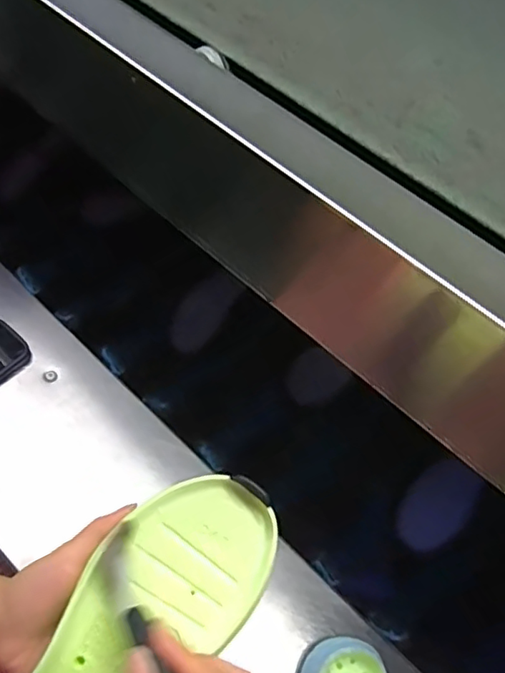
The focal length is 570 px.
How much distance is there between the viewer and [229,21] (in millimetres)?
412

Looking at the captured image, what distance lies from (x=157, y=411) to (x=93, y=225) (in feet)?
0.989

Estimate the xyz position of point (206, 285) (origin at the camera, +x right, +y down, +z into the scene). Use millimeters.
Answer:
(-79, -63, 840)

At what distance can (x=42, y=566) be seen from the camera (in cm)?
31.6

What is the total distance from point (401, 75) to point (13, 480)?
1.754ft

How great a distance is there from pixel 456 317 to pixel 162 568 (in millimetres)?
270

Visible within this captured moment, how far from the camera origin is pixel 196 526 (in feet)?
1.075

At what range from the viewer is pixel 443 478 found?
2.369 feet

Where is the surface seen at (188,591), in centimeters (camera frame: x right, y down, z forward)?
(-4.1, 15.5, 32.0)

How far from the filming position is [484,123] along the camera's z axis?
38.9cm

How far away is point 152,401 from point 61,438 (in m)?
0.140

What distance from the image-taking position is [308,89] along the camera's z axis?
38.7 centimetres

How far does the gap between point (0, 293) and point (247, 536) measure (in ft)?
1.848

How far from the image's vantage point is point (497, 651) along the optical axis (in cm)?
65.4

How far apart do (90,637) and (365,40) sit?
0.421 meters

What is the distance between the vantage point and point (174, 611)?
315mm

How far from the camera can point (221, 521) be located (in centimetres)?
32.8

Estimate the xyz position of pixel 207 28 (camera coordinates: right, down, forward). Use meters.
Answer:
(-0.038, -0.198, 0.404)
